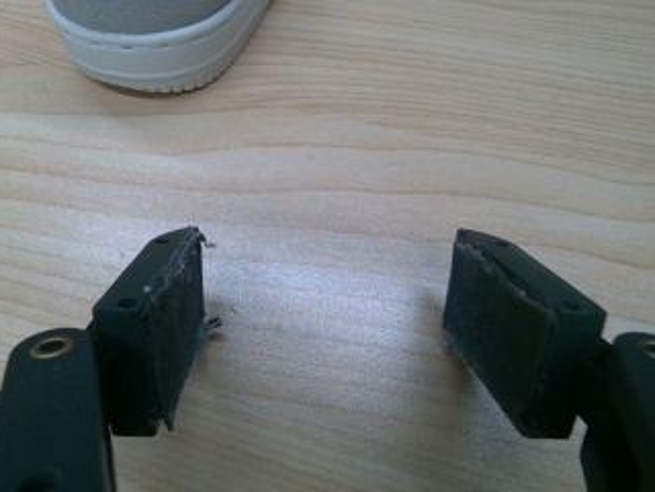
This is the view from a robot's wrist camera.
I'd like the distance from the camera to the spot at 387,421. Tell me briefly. Looks like 100 mm.
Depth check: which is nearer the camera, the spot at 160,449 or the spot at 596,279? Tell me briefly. Looks like the spot at 160,449.
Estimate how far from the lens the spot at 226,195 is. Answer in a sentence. It's 124 mm away.
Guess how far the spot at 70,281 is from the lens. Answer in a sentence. The depth is 108 mm.
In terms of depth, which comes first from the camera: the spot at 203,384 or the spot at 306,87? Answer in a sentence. I'd say the spot at 203,384.
